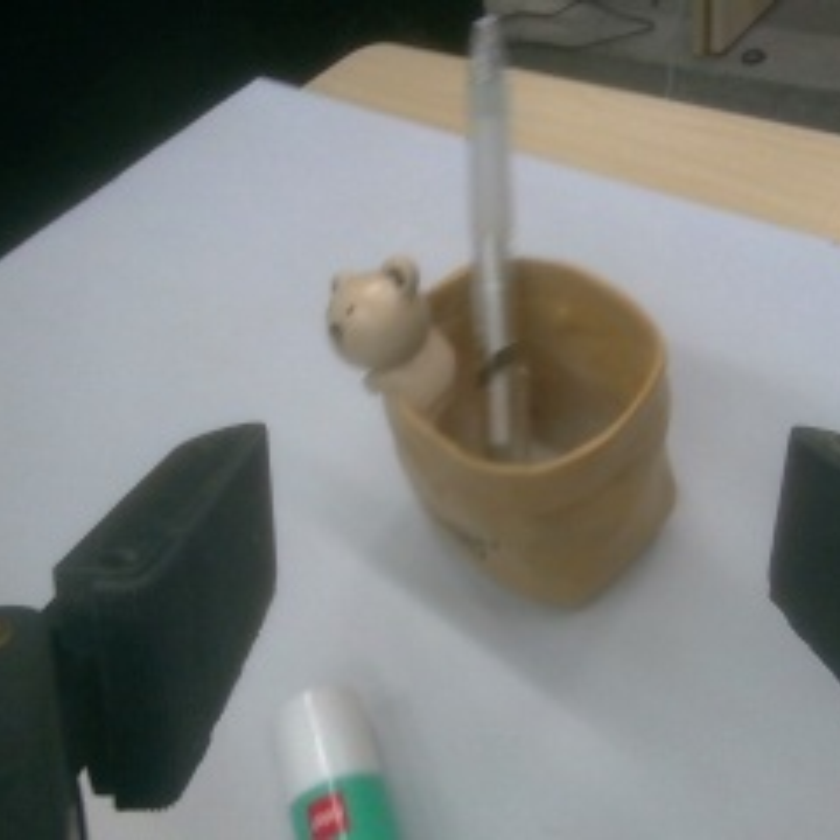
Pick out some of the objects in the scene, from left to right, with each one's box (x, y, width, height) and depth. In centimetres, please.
1. white green glue stick: [276, 686, 123, 154]; 19.4 cm
2. brown ceramic pen holder: [385, 259, 291, 347]; 19.5 cm

